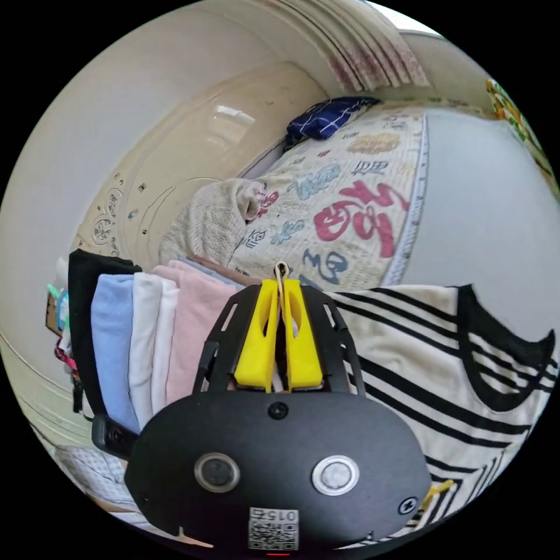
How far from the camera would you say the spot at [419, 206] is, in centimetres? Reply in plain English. 11.8 centimetres.
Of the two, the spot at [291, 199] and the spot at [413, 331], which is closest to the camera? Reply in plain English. The nearer one is the spot at [413, 331].
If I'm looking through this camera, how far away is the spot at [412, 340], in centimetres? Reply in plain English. Looks like 10.3 centimetres.
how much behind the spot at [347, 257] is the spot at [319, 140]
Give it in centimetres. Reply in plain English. 11.0 centimetres, approximately.
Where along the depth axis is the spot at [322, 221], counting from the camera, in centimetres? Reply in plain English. It's 20.5 centimetres away.
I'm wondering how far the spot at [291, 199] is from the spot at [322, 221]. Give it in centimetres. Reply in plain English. roughly 9.3 centimetres
